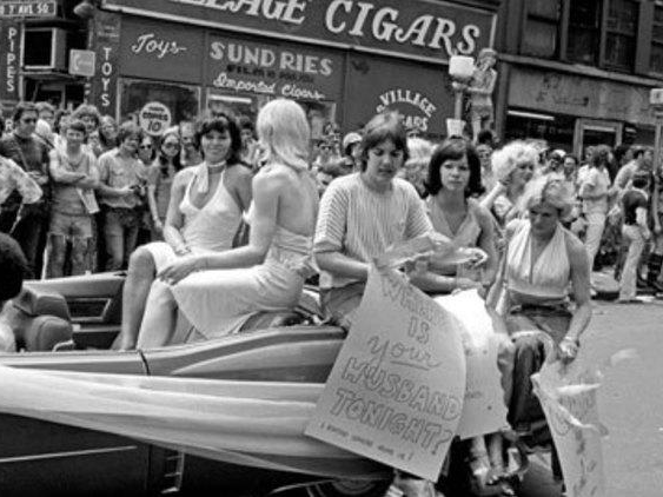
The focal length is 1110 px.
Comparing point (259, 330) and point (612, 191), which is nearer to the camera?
point (259, 330)

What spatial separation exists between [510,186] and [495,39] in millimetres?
15755

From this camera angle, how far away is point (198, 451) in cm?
422

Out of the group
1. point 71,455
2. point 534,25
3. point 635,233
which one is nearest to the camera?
point 71,455

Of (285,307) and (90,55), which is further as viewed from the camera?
(90,55)

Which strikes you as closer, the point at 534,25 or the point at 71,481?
the point at 71,481

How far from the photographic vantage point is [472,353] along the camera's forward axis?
4.96 m

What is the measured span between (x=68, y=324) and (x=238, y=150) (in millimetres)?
1841

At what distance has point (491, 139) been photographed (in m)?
12.0

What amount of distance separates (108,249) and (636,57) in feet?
60.2

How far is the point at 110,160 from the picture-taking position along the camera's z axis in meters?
10.1

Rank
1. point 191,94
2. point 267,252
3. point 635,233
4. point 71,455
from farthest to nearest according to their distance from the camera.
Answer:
point 191,94
point 635,233
point 267,252
point 71,455

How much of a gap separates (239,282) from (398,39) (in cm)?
1635

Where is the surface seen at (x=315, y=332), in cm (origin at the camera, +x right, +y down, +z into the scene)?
(-7, 35, 465)

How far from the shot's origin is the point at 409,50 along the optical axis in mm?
20941

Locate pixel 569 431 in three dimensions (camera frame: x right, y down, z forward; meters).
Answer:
(1.06, 0.81, 4.92)

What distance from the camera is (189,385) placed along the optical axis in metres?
4.20

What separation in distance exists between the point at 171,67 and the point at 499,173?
10.8 m

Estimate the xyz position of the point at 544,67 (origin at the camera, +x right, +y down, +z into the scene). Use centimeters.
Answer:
(447, -379, 2323)

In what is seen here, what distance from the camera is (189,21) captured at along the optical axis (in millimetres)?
17146

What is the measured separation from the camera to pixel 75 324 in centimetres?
546

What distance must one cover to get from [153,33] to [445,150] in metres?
11.7

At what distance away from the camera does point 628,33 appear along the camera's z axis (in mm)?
25533
